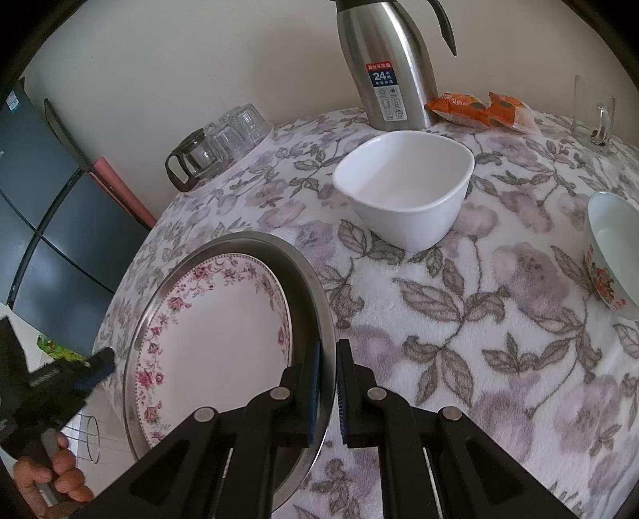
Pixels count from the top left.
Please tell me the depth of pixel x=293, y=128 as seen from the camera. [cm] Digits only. 47.1
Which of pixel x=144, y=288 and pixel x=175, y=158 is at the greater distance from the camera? pixel x=175, y=158
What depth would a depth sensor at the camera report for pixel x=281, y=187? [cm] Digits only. 33.6
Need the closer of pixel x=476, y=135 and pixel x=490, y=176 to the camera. pixel x=490, y=176
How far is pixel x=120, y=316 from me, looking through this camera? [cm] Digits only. 36.6
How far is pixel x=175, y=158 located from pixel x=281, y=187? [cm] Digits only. 33.1
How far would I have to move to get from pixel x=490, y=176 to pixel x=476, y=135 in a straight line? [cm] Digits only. 10.2
